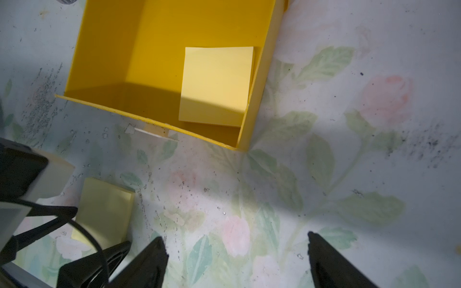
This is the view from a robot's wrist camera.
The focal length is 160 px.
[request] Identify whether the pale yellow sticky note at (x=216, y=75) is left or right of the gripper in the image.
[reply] Left
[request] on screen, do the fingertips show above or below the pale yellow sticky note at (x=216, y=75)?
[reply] Below
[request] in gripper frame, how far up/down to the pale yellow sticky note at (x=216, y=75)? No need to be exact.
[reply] Up by 0.08 meters
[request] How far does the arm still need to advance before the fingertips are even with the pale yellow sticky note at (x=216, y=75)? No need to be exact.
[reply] 0.13 meters
